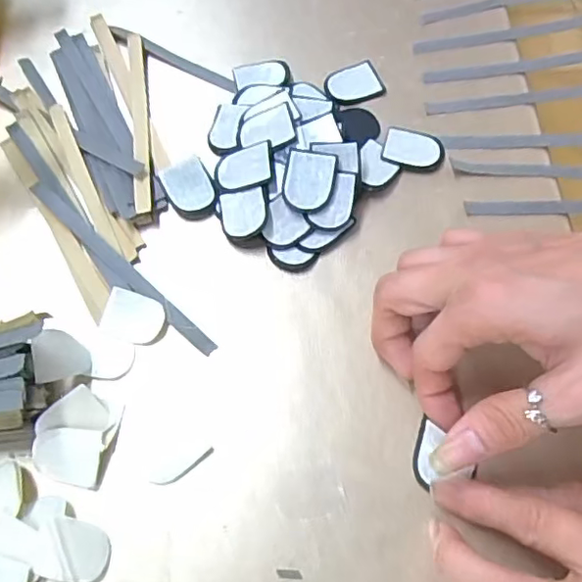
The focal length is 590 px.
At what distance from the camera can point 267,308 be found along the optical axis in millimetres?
295

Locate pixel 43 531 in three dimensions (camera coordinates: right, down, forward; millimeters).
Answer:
(-101, 98, 242)

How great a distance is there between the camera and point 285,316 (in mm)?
292

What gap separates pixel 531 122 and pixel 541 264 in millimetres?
157

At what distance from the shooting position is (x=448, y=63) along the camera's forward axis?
368 millimetres

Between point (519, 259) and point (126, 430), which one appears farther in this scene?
point (126, 430)

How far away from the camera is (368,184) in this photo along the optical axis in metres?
0.319

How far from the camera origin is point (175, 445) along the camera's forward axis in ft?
0.871

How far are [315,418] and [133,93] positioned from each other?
9.01 inches

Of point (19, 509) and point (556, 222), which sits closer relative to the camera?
point (19, 509)

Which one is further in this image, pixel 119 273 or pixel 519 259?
pixel 119 273

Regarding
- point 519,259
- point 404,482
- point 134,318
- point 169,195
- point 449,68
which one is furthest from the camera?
point 449,68

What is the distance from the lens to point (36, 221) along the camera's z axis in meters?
0.328

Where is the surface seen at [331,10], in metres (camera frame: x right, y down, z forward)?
(0.027, -0.184, 0.387)

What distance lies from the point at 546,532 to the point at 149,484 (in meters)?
0.160

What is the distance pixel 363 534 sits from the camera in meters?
0.249

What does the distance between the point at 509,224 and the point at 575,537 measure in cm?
16.4

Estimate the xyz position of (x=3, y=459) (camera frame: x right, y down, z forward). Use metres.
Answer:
(-0.128, 0.075, 0.263)

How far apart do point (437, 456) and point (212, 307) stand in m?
0.129

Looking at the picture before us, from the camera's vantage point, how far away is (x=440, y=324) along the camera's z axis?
0.787 ft

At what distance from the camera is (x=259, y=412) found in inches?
10.67

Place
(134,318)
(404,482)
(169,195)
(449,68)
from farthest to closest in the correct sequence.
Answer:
(449,68), (169,195), (134,318), (404,482)

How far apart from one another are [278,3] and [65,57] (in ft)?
0.463
